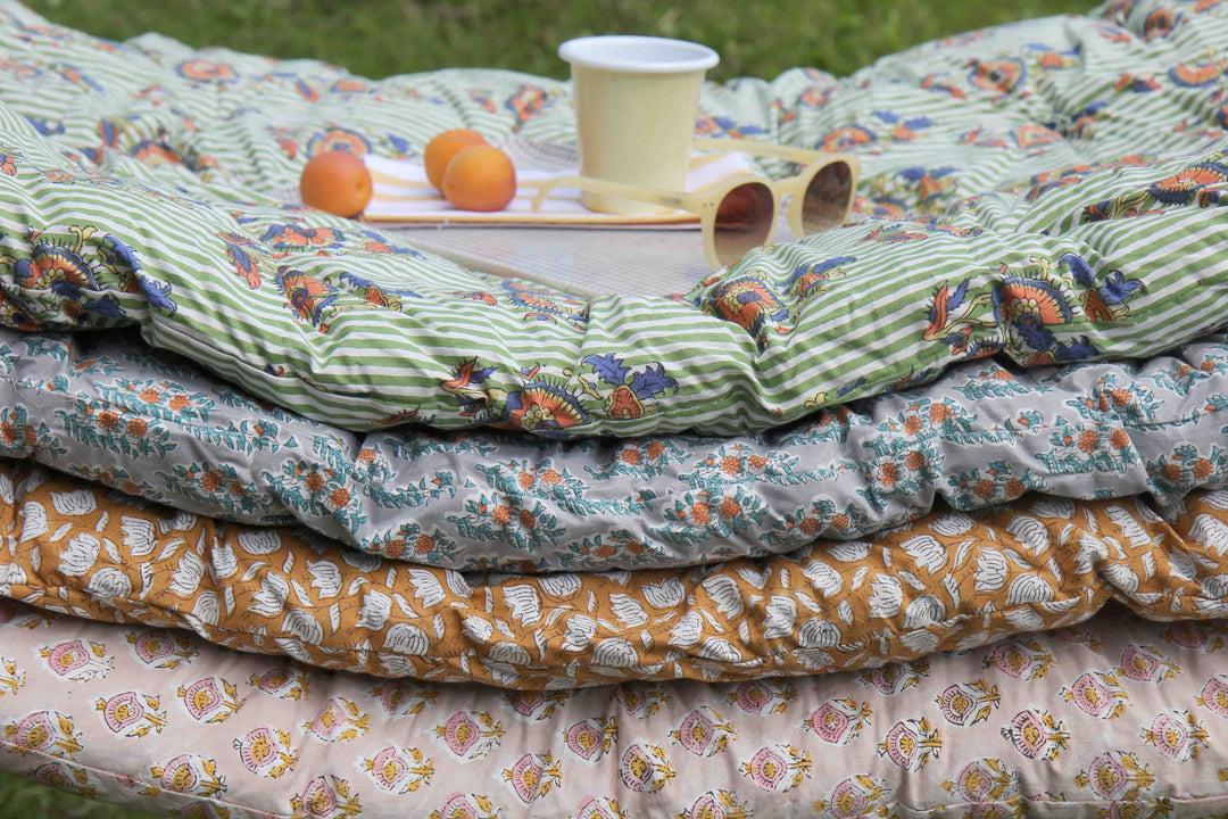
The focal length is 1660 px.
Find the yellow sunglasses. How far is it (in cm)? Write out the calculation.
Position in the image: (747, 198)
Endpoints: (533, 205), (855, 190)
Size in the image = sqrt((855 - 533)^2 + (205 - 190)^2) = 322 px
Actual size: about 17.9 cm
Depth = focal length * actual size / size in the image = 1660 * 17.9 / 322 = 92.3 cm
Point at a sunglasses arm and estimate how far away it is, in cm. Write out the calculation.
Position in the image: (615, 191)
Endpoints: (538, 185), (694, 199)
Size in the image = sqrt((694 - 538)^2 + (199 - 185)^2) = 157 px
Actual size: about 8.6 cm
Depth = focal length * actual size / size in the image = 1660 * 8.6 / 157 = 90.9 cm
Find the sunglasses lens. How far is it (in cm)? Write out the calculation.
Position in the image: (741, 221)
Endpoints: (721, 263), (762, 183)
Size in the image = sqrt((762 - 721)^2 + (263 - 183)^2) = 90 px
Actual size: about 4.9 cm
Depth = focal length * actual size / size in the image = 1660 * 4.9 / 90 = 90.4 cm
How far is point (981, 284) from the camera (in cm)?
73.1
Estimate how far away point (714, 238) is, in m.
0.91
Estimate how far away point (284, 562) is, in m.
0.73
